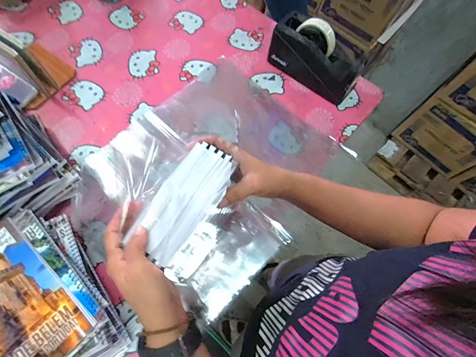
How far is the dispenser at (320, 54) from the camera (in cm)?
59.4
